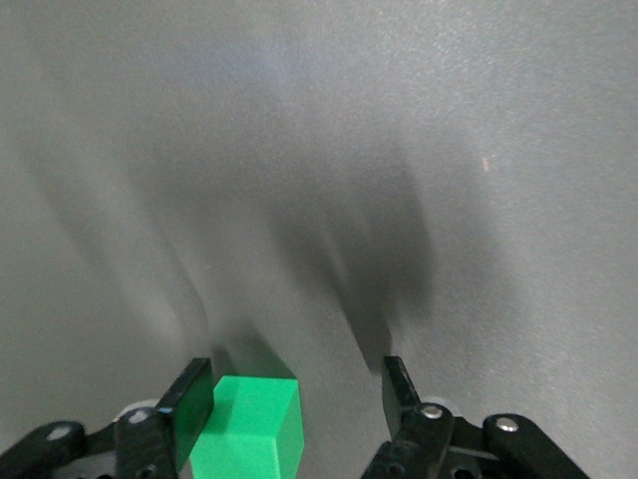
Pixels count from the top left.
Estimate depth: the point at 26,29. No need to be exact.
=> 6 inches.
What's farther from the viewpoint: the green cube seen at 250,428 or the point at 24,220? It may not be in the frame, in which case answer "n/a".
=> The point at 24,220.
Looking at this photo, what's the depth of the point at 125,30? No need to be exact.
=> 6 inches.
